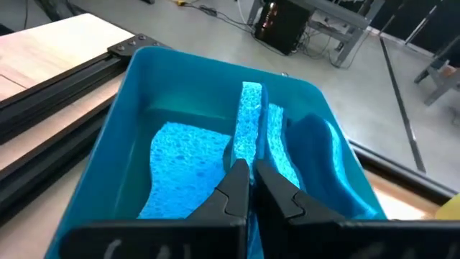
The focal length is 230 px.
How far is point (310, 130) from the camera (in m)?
0.21
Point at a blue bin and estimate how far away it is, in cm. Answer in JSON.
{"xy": [181, 86], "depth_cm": 24.2}
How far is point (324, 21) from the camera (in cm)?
254.1
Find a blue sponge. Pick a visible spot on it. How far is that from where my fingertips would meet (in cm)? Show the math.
Where the fingertips would meet: pixel (253, 172), depth ≈ 11.0 cm
Blue sponge: pixel (312, 136), depth ≈ 20.6 cm
Ahead = object depth - fingertip depth = 20.6 - 11.0 = 9.6 cm
Right of the fingertips ≈ 6.2 cm
Down from the fingertips ≈ -1.5 cm
Straight-line distance = √(ahead² + right² + down²) = √(9.6² + 6.2² + (-1.5)²) = 11.5 cm
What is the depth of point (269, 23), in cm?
249.4
